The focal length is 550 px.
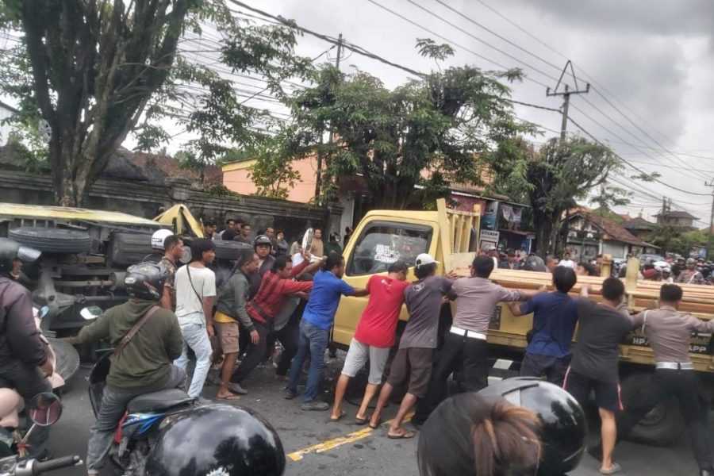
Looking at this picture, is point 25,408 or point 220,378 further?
point 220,378

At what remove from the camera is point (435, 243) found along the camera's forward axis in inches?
230

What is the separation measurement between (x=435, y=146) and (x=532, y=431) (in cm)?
1305

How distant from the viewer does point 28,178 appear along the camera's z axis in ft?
36.2

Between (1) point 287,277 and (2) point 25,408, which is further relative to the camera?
(1) point 287,277

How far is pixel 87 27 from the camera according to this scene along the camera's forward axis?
924 centimetres

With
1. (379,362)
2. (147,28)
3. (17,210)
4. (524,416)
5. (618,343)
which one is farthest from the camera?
(147,28)

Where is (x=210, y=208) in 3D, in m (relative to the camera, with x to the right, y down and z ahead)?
(-3.71, -0.75, 13.84)

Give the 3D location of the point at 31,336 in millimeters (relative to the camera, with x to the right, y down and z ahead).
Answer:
(-1836, 557, 3076)

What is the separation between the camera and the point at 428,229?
5926mm

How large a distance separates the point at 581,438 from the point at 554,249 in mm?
21144

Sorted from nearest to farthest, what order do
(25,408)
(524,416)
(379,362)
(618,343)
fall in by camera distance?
1. (524,416)
2. (25,408)
3. (618,343)
4. (379,362)

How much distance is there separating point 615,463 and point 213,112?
9411 mm

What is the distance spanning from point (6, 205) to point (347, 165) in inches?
325

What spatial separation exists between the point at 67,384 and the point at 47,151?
7.65 metres

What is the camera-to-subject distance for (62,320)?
19.4 ft

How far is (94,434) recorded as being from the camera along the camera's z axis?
343cm

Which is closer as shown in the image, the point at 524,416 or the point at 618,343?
the point at 524,416

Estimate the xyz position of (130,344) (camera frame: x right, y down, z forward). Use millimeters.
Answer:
(-1396, 657, 3361)

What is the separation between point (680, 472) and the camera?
461 cm

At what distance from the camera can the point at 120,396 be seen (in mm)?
3328

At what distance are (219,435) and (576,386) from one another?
132 inches

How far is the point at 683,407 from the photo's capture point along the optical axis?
4336 mm
